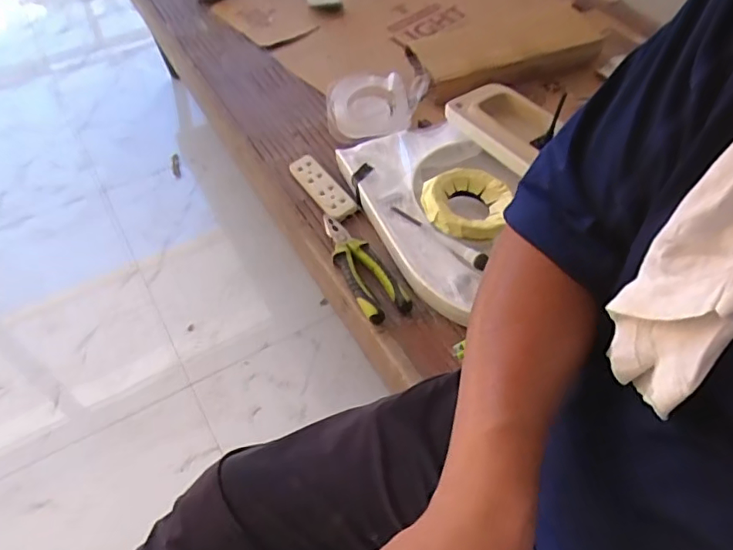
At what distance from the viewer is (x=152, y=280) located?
1.20m

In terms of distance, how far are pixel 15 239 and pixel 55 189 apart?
0.18 meters

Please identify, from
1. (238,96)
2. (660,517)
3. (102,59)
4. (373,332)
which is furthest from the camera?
(102,59)

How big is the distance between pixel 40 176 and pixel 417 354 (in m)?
1.22

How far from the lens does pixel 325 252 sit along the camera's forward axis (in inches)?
31.03

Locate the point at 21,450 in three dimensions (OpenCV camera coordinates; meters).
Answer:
(-0.622, 0.317, 0.993)

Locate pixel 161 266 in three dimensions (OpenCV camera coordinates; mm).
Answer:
(-455, -20, 1220)

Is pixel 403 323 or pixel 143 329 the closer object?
pixel 403 323

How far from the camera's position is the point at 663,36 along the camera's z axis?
0.955 feet

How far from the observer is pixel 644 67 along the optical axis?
30.1 cm

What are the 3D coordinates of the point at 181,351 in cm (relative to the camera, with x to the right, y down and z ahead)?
(-37.2, 15.3, 110.7)

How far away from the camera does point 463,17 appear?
1.18m

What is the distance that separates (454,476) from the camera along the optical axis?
29.3 cm

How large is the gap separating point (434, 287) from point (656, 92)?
43.3 centimetres

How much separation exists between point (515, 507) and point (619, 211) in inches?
6.91

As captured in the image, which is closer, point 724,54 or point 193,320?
point 724,54

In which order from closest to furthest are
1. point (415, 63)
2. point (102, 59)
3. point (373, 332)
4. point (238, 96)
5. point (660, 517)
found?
point (660, 517) → point (373, 332) → point (415, 63) → point (238, 96) → point (102, 59)

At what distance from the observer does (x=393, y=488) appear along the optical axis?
439mm

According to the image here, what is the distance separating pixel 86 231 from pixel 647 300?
4.638 feet

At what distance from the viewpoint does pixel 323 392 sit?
102.1cm

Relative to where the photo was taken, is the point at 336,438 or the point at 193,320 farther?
the point at 193,320

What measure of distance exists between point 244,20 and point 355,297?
0.86 metres

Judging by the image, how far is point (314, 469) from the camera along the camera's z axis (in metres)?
0.49
